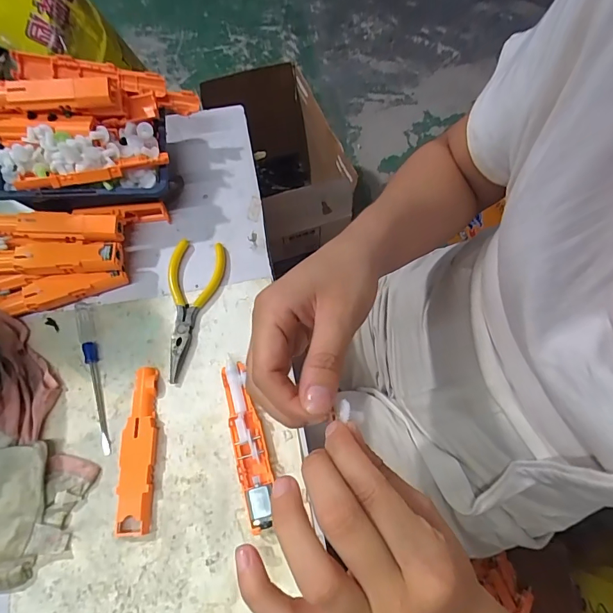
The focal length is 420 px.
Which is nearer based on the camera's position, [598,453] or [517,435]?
[598,453]

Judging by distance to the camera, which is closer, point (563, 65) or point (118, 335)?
point (563, 65)

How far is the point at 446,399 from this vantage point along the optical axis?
0.375 meters

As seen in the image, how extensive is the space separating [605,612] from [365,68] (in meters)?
1.426

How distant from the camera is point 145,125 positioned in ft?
1.201

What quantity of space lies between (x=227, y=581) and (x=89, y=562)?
0.098 metres

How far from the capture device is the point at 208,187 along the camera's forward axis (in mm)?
415

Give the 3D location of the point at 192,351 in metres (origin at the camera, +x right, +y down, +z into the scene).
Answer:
(-0.095, 0.037, 0.353)

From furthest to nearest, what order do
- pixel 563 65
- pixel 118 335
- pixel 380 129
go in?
pixel 380 129, pixel 118 335, pixel 563 65

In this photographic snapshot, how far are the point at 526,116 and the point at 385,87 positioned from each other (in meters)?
1.174

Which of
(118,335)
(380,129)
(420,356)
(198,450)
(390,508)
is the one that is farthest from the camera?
(380,129)

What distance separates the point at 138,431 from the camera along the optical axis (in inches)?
12.52

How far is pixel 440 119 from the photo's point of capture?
1269 millimetres

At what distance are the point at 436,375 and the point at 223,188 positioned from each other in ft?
0.889

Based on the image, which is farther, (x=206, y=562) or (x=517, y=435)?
(x=517, y=435)

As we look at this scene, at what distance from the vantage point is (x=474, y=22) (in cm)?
136.5

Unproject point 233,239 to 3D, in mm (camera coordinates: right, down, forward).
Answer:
(-69, -63, 395)

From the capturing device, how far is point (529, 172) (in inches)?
10.44

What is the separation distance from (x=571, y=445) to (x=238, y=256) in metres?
0.310

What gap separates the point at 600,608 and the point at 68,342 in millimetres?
878

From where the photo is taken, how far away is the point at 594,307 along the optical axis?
25.1 centimetres

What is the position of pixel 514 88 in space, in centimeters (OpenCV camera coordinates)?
(14.1, -14.8, 28.4)

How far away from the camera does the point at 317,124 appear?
0.993 metres
